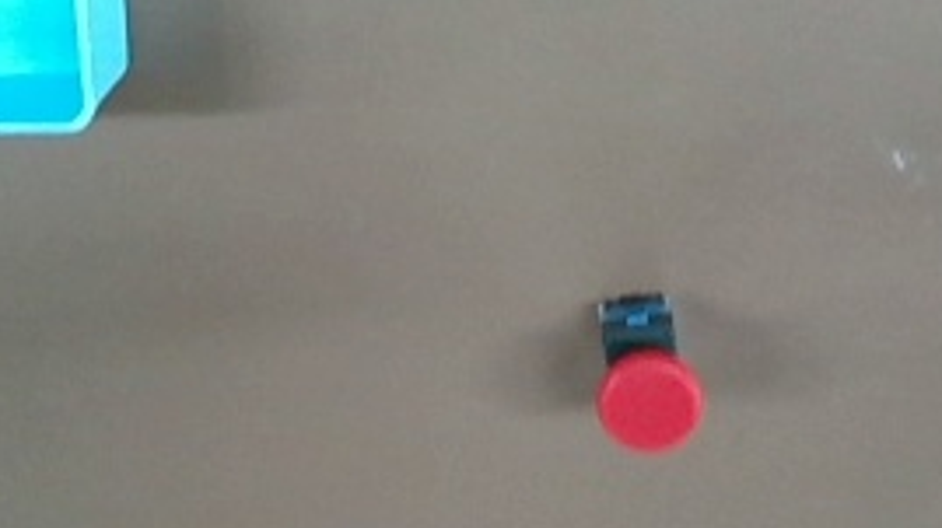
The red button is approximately 0.039 m in width.
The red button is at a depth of 0.498 m.
